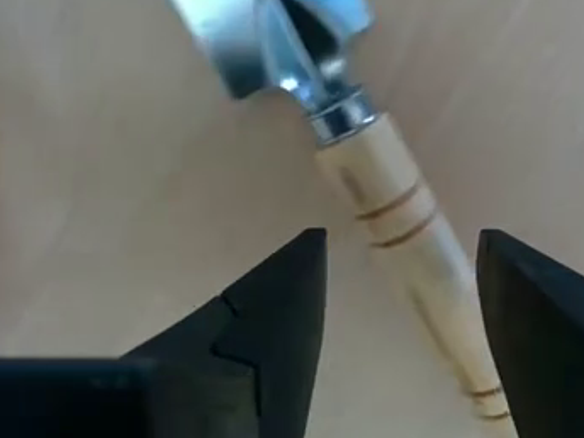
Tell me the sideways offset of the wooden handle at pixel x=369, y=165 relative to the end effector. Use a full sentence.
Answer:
The side offset from the fingertips to the wooden handle at pixel x=369, y=165 works out to 0.6 centimetres left.
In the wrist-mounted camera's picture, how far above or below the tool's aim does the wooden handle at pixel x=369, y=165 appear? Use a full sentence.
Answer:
In the gripper's frame, the wooden handle at pixel x=369, y=165 sits relative to its pointing line, up or down, at 1.7 centimetres up.
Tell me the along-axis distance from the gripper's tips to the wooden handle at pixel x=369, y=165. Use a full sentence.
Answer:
The forward distance from the fingertips along the approach axis to the wooden handle at pixel x=369, y=165 is 0.5 centimetres.
